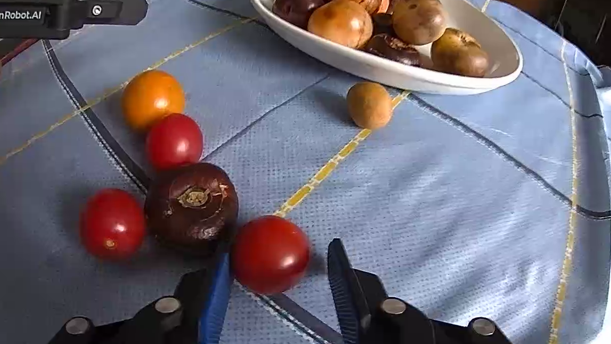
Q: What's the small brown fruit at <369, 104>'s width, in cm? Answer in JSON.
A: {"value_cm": 2.7}
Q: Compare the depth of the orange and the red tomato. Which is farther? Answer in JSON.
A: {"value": "orange"}
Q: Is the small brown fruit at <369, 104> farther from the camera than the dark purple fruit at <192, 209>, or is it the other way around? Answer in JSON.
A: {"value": "small brown fruit"}
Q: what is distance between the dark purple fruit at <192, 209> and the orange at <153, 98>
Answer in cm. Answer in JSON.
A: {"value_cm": 6.8}
